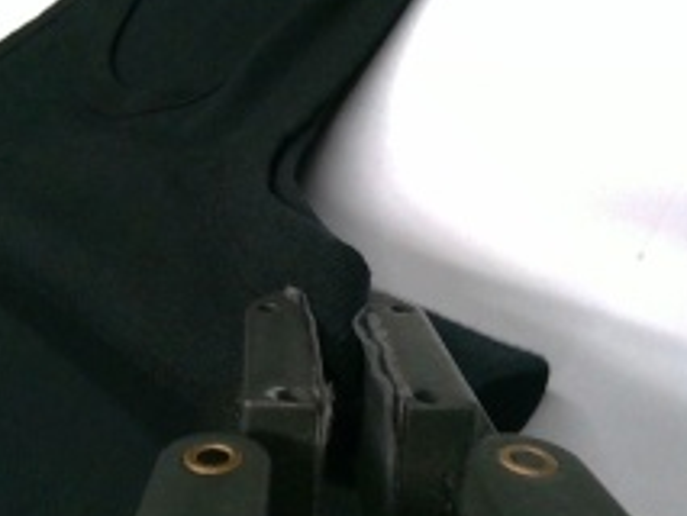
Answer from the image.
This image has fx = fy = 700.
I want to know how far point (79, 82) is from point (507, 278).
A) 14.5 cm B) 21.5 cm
B) 21.5 cm
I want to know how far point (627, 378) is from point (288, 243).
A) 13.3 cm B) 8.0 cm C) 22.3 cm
B) 8.0 cm
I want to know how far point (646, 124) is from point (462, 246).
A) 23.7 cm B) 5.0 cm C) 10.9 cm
B) 5.0 cm
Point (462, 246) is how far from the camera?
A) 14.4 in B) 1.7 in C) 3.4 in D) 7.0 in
D) 7.0 in
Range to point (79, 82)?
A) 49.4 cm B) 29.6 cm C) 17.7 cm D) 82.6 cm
B) 29.6 cm
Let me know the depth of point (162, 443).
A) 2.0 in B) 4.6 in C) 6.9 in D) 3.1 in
C) 6.9 in
